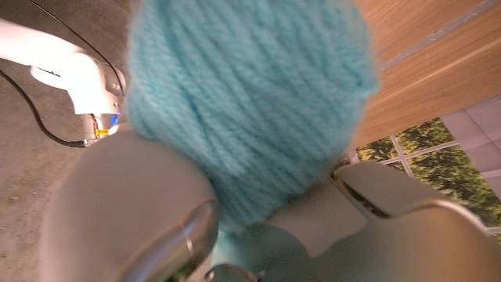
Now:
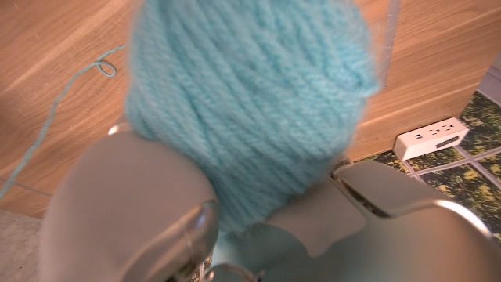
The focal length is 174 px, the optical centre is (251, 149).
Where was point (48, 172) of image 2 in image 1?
hidden
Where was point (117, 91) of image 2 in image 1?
hidden
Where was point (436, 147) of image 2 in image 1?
out of view
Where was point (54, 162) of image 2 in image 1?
hidden
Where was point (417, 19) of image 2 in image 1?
out of view
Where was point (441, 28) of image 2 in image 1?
out of view
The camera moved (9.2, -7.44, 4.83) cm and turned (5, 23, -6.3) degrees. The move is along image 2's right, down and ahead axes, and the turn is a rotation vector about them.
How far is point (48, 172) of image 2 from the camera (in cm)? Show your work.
Match in image 1: hidden, so can't triangulate
Estimated depth ≈ 50.1 cm
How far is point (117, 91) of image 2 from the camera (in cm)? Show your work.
Match in image 1: hidden, so can't triangulate
Estimated depth ≈ 33.5 cm
